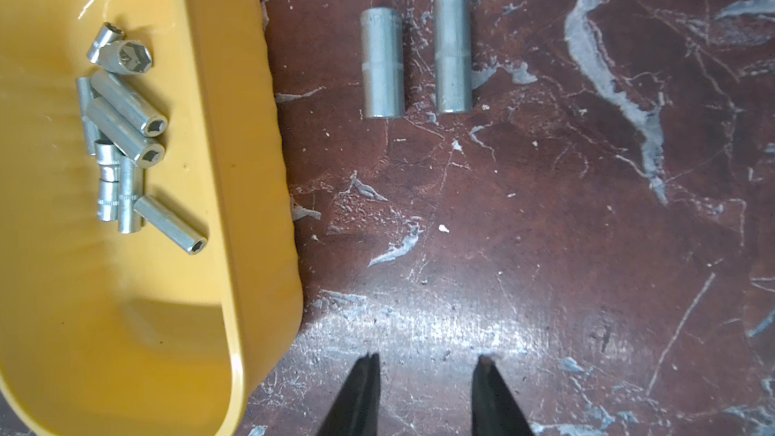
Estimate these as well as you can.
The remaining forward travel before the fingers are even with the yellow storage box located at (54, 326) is 85 mm.
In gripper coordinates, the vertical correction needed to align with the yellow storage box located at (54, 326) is 82 mm down.
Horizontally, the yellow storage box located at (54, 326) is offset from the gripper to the left.
